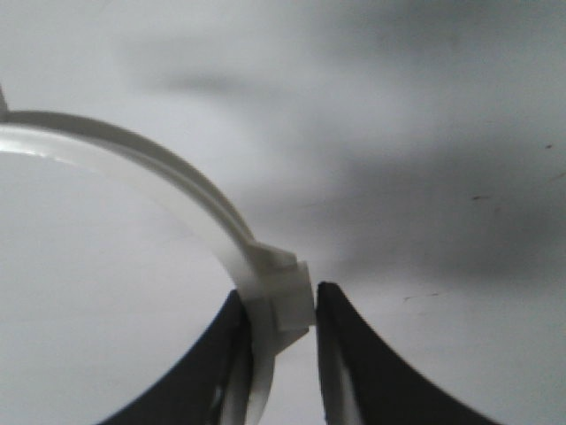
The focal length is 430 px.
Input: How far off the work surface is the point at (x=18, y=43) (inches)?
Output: 0.0
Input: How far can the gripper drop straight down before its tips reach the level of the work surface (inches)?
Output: 3.1
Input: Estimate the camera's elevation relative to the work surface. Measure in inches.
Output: 7.1
